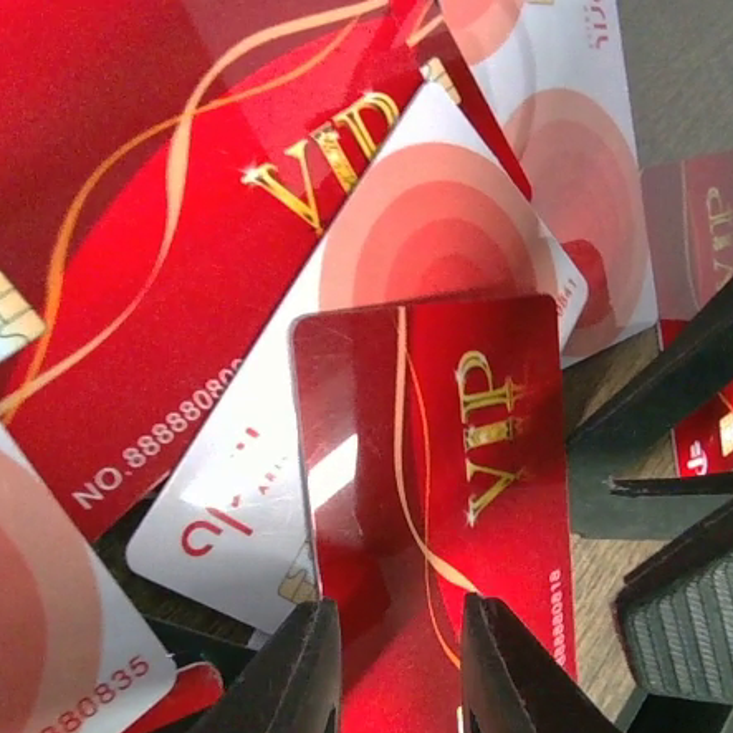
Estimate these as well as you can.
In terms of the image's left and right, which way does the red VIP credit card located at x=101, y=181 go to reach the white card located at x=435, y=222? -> right
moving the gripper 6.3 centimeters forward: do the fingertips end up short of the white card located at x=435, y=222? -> no
